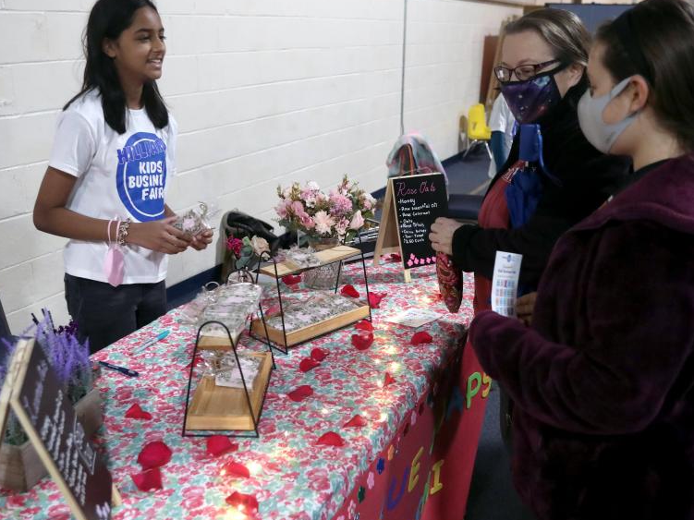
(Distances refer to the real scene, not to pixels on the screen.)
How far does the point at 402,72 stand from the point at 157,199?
186 inches

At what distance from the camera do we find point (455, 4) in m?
7.40

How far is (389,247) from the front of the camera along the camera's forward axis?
2.20 meters

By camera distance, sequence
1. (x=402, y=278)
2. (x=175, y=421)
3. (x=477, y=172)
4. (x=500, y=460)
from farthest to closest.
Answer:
(x=477, y=172), (x=500, y=460), (x=402, y=278), (x=175, y=421)

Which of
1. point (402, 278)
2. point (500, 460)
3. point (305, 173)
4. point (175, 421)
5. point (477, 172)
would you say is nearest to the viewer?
point (175, 421)

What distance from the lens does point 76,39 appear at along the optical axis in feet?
9.60

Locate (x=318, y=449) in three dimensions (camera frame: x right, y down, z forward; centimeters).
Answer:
(-5, 35, 122)

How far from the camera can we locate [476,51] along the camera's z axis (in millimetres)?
8494

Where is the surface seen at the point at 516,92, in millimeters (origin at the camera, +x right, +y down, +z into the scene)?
(413, -408, 1608)

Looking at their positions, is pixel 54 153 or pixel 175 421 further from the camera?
pixel 54 153

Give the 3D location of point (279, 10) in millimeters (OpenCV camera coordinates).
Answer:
(-439, -1623, 4271)

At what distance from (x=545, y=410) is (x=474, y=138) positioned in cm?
639

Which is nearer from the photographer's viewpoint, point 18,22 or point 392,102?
point 18,22

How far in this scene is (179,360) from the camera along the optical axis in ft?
5.09

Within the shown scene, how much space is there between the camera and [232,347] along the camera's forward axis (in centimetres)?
126

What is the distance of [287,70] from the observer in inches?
177

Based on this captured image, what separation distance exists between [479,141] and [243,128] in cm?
496

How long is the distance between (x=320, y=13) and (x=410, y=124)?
2.26m

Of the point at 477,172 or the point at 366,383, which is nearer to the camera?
the point at 366,383

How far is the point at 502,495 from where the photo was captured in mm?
2315

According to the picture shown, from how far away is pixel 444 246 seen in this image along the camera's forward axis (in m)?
1.74

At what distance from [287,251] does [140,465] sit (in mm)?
744

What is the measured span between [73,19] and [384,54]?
11.3ft
